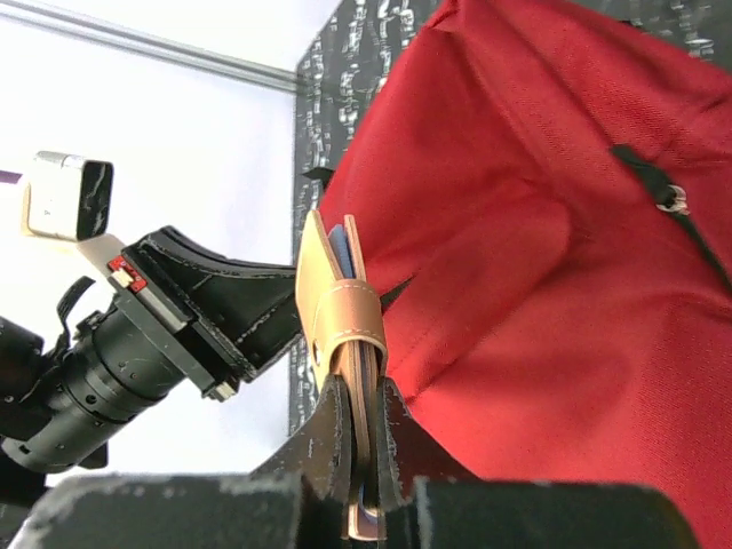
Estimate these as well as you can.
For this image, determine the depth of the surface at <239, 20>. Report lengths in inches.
31.6
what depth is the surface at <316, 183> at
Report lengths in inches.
28.5
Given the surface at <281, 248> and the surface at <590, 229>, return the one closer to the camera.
surface at <590, 229>
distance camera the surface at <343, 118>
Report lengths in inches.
25.0
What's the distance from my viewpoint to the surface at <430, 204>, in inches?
11.3
